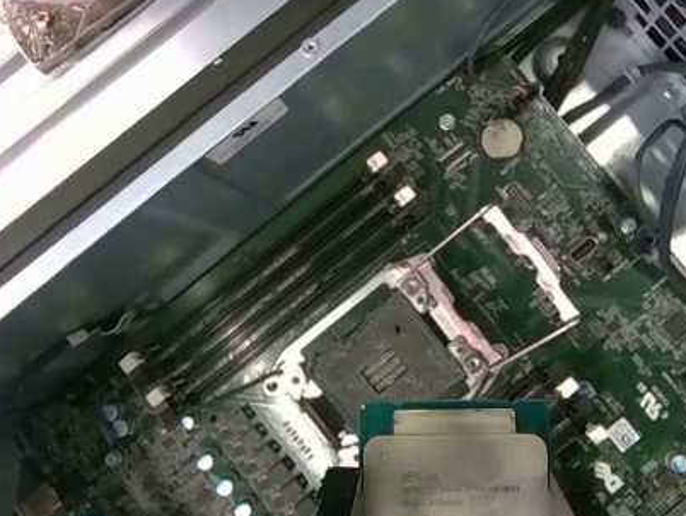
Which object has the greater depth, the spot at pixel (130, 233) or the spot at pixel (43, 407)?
the spot at pixel (43, 407)
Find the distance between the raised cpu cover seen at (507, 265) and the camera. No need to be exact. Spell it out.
three hundred twenty millimetres
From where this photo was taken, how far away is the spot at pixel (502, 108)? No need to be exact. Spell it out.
three hundred twenty-three millimetres
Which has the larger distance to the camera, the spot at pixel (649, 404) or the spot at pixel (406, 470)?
the spot at pixel (649, 404)
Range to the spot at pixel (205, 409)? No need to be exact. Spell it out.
three hundred thirty-five millimetres
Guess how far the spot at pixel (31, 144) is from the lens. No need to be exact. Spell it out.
three hundred eighty-one millimetres
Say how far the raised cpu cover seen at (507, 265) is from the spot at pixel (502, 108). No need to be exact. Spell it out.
seventy-seven millimetres
